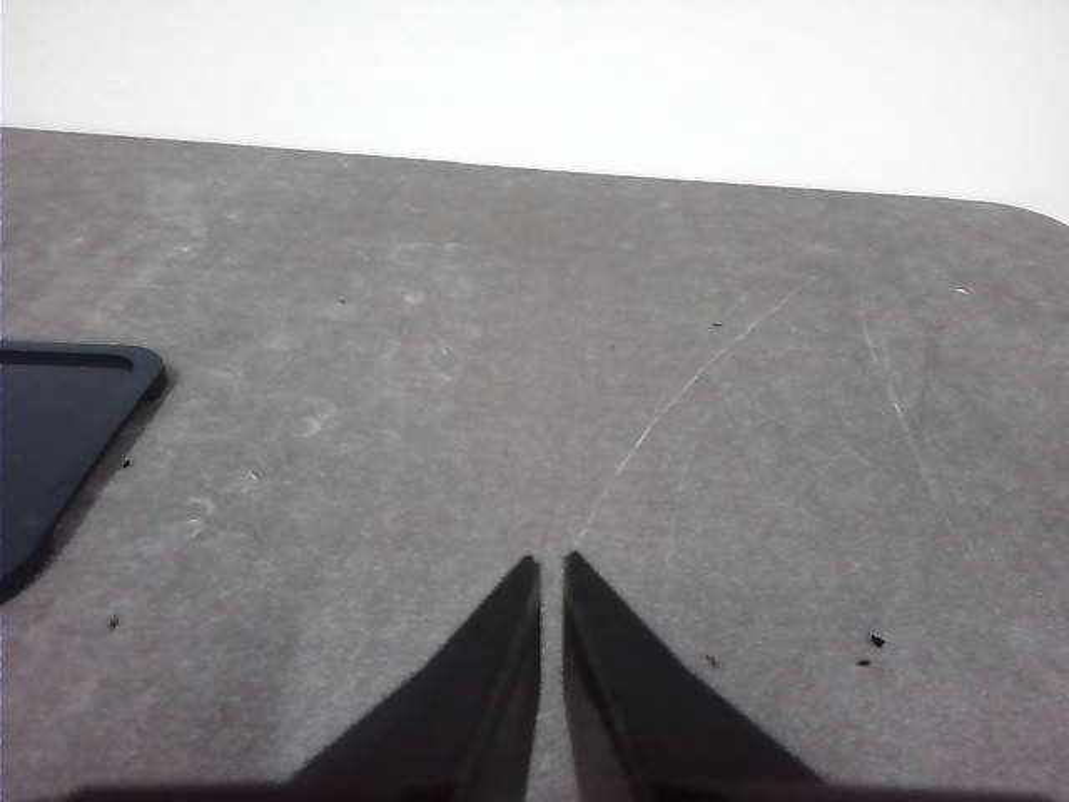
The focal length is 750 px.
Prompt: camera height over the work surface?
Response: The camera is at 207 mm.

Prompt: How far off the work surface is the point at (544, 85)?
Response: It's 74 mm up.

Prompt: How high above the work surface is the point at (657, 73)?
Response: Its height is 91 mm.

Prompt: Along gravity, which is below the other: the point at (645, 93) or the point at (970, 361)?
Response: It's the point at (970, 361).

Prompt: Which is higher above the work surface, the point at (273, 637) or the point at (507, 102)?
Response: The point at (507, 102) is higher.

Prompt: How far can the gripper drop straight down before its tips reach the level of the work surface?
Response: The tips are 114 mm up.

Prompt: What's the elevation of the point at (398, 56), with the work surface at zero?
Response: It's 85 mm up.

